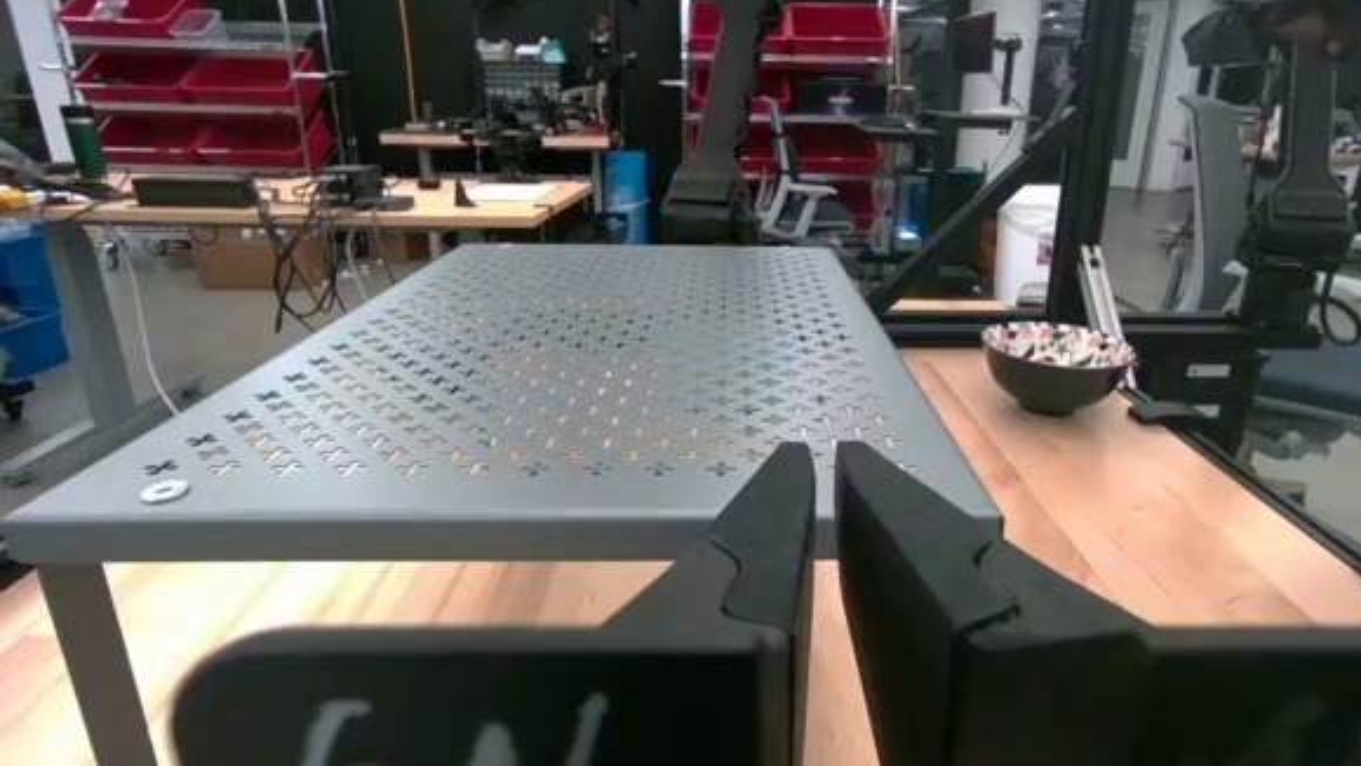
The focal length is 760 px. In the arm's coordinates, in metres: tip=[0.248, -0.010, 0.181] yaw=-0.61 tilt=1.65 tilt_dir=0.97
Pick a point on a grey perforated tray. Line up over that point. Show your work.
Grey perforated tray: pixel (534, 412)
Going straight down, the gripper lands at: (812, 724)
Offset right in the picture: about -0.079 m
Offset up in the picture: about 0.120 m
Picture right, in the arm's axes = (cos(yaw), sin(yaw)) = (cos(-0.61), sin(-0.61)) = (0.820, -0.573)
Picture up, in the arm's axes = (-sin(yaw), cos(yaw)) = (0.573, 0.820)
Move = offset right * picture right + offset up * picture up = -0.079 * (0.820, -0.573) + 0.120 * (0.573, 0.820) = (0.004, 0.144) m
New position = tip + move = (0.248, -0.010) + (0.004, 0.144) = (0.252, 0.134) m
Length of the move = sqrt(0.004^2 + 0.144^2) = 0.144 m
Lined up before the move (within 0.02 m)? 0.144 >= 0.02, so no
